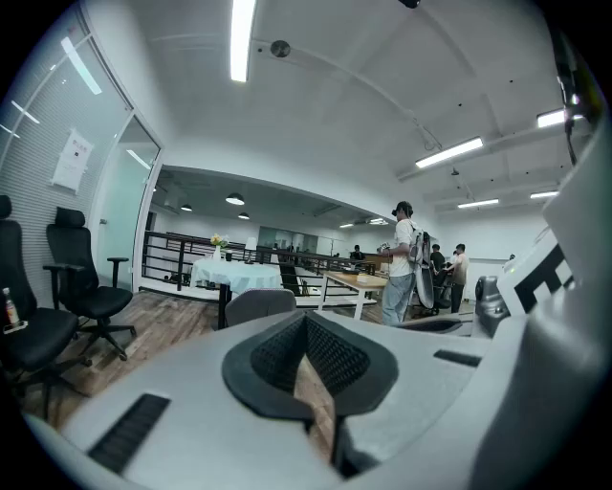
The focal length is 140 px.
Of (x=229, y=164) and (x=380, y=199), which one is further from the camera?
(x=380, y=199)

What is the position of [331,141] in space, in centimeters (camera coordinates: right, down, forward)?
(60.5, -229.0, 281.2)

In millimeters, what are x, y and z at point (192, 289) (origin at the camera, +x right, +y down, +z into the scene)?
(-1962, 817, 2099)

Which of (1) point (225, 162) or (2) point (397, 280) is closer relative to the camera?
(2) point (397, 280)

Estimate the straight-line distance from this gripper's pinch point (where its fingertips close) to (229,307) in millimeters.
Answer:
793

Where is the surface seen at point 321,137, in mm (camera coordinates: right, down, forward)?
(382, -2322, 2734)

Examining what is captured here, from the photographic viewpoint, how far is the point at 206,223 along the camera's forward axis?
509.0 cm

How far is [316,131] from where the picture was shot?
2670 mm

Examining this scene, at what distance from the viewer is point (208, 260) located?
1.530m

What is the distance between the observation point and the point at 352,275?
89.08 inches

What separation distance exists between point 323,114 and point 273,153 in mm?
1270

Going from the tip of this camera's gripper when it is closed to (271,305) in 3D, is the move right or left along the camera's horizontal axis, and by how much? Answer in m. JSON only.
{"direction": "left", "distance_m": 0.194}

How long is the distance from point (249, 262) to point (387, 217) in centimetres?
335.6

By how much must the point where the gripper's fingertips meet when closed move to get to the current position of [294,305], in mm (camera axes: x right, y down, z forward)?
(-71, 331, 728)

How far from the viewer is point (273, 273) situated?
1.567 meters

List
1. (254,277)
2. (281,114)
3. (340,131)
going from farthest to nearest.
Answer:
(340,131) → (281,114) → (254,277)

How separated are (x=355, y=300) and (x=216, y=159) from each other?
389.5 centimetres

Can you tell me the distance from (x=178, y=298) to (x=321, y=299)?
2.376 m

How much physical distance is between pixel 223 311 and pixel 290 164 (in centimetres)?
256.6

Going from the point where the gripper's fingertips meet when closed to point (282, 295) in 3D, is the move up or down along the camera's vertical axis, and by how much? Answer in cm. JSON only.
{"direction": "down", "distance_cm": 24.1}

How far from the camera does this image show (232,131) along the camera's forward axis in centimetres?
210.8

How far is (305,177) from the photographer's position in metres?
2.574

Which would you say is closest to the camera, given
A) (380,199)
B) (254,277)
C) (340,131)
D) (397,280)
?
(254,277)

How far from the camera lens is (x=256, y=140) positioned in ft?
7.454

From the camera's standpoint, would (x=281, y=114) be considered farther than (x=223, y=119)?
Yes

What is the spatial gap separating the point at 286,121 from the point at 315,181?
1.461m

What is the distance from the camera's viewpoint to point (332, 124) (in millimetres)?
2456
